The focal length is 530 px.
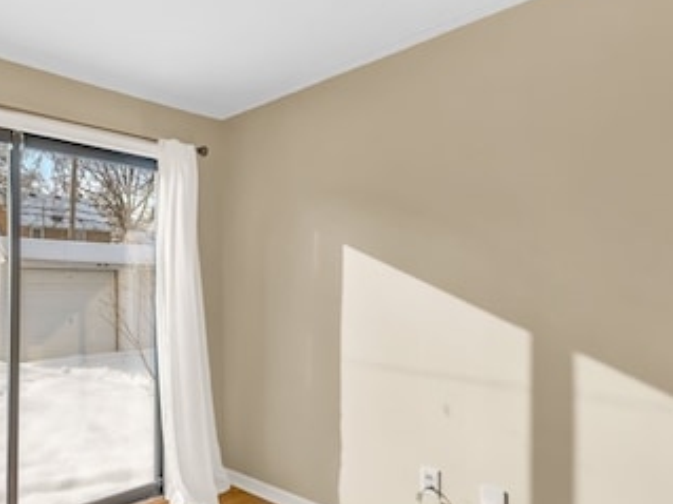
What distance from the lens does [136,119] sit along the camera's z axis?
3009 mm

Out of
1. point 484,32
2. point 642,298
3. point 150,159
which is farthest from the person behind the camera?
point 150,159

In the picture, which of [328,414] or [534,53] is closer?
[534,53]

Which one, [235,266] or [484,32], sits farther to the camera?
[235,266]

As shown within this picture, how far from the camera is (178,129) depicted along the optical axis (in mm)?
3269

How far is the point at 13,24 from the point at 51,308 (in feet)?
4.57

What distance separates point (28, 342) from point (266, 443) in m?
1.57

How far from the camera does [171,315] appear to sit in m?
2.98

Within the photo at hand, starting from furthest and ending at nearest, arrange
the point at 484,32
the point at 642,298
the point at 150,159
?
1. the point at 150,159
2. the point at 484,32
3. the point at 642,298

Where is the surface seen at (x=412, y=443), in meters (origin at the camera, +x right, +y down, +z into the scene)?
(0.33, 0.93, 2.62)

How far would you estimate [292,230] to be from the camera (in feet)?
10.5

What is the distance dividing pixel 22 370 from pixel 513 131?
255 centimetres

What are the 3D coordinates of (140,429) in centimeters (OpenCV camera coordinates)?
(-123, 111, 301)

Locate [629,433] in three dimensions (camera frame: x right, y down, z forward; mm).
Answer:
(1004, 668, 2157)

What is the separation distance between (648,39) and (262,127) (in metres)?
1.92

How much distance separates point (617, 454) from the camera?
2.17m

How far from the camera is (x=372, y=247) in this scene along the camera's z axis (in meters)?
2.84

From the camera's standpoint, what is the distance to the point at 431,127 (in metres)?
2.69

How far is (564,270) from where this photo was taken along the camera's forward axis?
91.5 inches

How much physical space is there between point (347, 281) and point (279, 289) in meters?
0.51

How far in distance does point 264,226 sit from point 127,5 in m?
1.53

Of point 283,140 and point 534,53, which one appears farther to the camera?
point 283,140

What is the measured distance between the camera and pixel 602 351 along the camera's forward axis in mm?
2227
